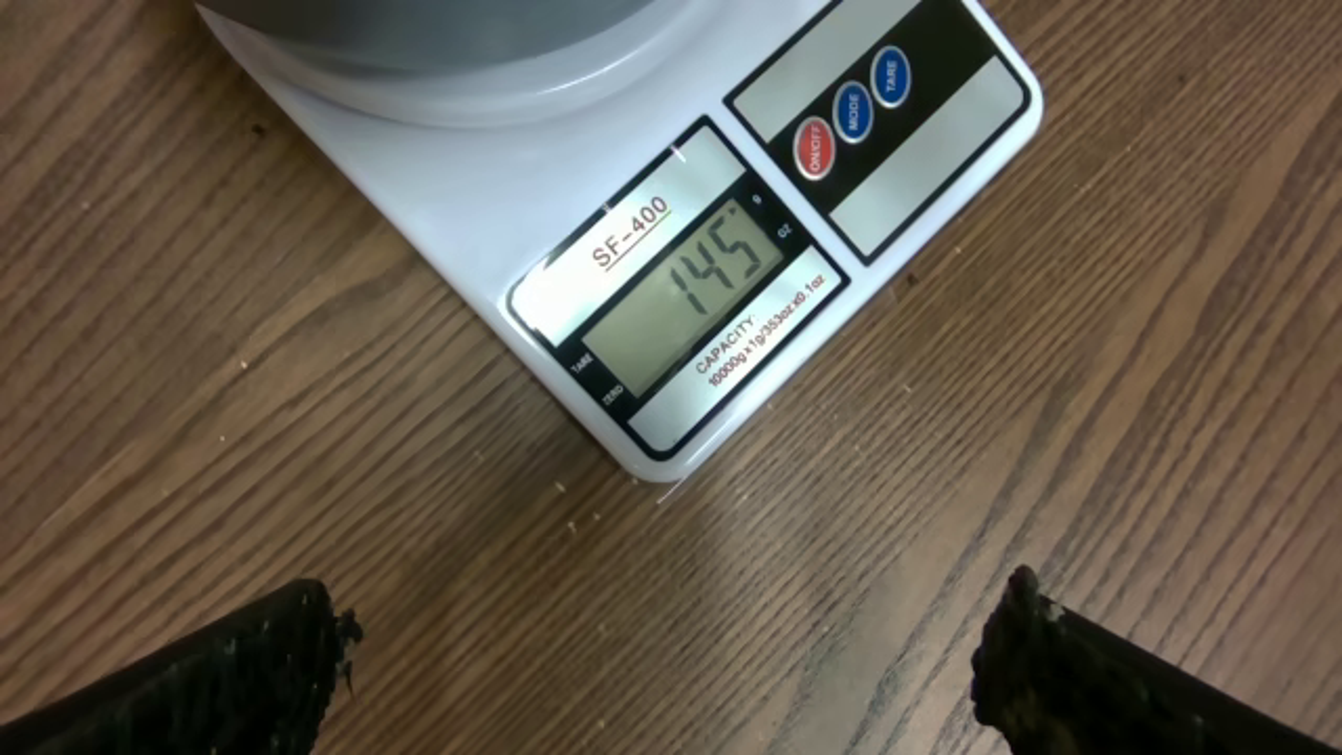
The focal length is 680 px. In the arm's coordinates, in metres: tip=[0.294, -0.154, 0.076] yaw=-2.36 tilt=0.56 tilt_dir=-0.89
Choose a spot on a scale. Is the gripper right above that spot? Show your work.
Scale: pixel (548, 191)
Spot straight below the gripper: (650, 539)
Error right in the image ≈ -0.026 m
Error up in the image ≈ 0.084 m
Image right, in the arm's axes = (cos(yaw), sin(yaw)) = (cos(-2.36), sin(-2.36)) = (-0.710, -0.704)
Image up, in the arm's axes = (-sin(yaw), cos(yaw)) = (0.704, -0.710)
Move = error right · image right + error up · image up = -0.026 · (-0.710, -0.704) + 0.084 · (0.704, -0.710) = (0.078, -0.041) m
Goal = tip + move = (0.294, -0.154) + (0.078, -0.041) = (0.372, -0.195) m
Distance to move = √(0.078² + (-0.041)²) = 0.088 m
Lined up (within 0.02 m)? 0.088 ≥ 0.02, so no
